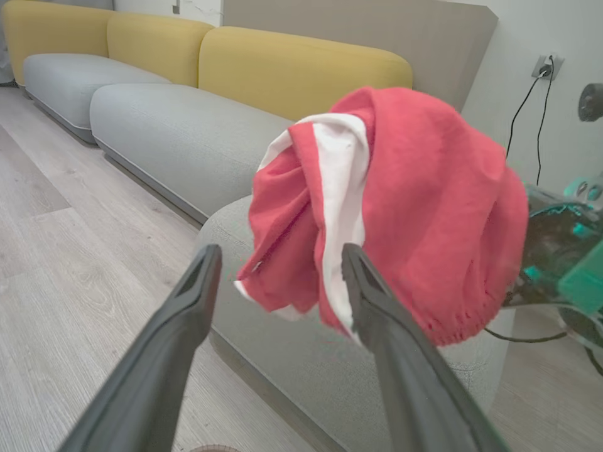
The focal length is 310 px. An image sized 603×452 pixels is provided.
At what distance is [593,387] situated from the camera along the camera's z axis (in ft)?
2.76

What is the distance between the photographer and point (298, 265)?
0.607ft

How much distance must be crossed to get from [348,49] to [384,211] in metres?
1.33

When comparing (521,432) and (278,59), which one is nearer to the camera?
(521,432)

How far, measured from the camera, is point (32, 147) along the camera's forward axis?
1475mm

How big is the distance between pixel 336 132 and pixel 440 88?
1.38m

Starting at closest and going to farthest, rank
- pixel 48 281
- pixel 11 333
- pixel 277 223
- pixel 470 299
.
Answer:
pixel 470 299
pixel 277 223
pixel 11 333
pixel 48 281

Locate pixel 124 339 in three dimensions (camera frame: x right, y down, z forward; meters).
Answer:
(-0.418, 0.267, 0.708)

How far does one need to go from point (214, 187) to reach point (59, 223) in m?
0.58

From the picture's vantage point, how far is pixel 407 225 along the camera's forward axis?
0.15m

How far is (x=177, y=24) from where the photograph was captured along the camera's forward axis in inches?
69.37

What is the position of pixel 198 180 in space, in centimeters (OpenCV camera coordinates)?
(-33.9, -15.1, 99.6)

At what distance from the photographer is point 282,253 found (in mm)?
184

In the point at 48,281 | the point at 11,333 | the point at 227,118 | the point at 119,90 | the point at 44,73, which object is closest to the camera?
the point at 11,333

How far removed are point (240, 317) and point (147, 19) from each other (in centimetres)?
226.7

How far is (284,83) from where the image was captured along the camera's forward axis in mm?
1400

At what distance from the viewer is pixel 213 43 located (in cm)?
163.2

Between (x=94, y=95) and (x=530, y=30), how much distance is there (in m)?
1.95

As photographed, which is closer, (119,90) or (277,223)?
(277,223)

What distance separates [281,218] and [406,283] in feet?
0.24

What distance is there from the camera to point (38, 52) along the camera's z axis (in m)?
2.00

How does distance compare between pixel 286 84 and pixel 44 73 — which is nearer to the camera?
pixel 286 84

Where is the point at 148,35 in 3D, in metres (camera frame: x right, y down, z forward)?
(-1.004, -1.253, 1.909)
